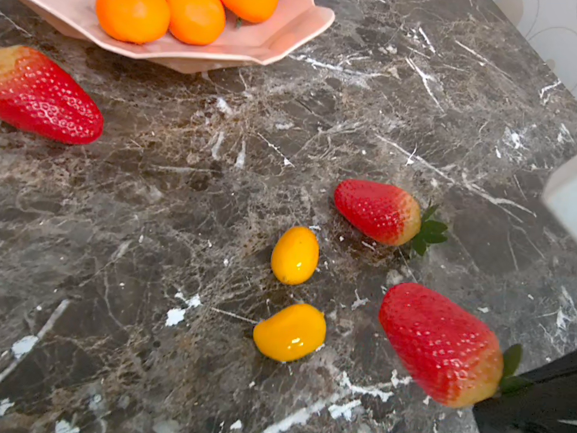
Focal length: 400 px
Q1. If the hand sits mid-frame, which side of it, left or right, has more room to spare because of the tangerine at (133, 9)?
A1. Right

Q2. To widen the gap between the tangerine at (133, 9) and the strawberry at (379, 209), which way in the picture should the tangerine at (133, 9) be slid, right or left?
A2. Left

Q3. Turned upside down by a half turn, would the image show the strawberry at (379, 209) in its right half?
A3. No

